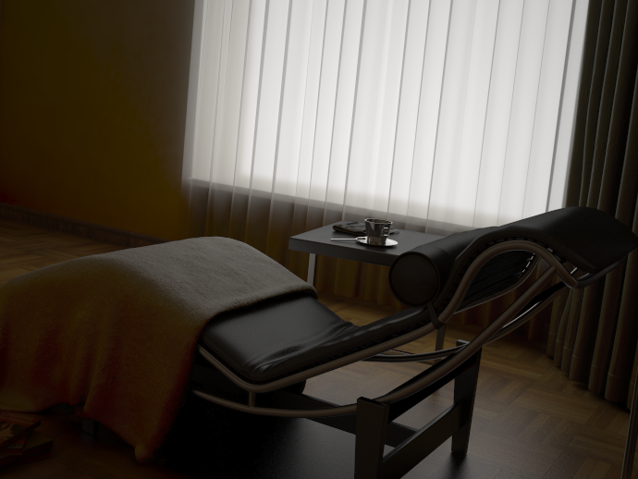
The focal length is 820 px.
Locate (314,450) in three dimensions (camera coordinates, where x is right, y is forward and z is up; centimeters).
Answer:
(-1, 241, -61)

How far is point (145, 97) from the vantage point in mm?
4720

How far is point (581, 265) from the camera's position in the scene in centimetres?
165

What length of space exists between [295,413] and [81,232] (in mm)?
3409

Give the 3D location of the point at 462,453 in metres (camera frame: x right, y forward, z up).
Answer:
(0.43, 2.46, -0.64)

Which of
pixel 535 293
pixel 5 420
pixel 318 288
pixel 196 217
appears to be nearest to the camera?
pixel 535 293

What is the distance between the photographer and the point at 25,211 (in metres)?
5.35

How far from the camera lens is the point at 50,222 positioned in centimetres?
524

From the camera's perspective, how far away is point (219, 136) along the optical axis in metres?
4.36

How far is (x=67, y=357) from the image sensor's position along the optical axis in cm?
240

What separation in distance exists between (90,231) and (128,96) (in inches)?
34.8

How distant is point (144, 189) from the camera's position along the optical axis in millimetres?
4798

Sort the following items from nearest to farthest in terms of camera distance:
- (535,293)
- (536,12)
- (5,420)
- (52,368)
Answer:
(535,293)
(5,420)
(52,368)
(536,12)

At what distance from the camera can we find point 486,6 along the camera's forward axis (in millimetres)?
3537

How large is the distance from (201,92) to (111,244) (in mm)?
1171

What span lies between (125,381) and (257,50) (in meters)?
2.35

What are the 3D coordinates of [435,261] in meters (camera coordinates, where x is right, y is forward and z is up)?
(0.26, 1.82, -0.05)

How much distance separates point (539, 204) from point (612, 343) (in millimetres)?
753

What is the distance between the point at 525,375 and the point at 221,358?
1523 millimetres

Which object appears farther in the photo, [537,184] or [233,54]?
[233,54]

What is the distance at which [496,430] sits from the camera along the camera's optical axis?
8.74ft

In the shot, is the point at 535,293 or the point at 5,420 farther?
the point at 5,420

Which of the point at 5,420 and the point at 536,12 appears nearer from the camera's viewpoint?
the point at 5,420
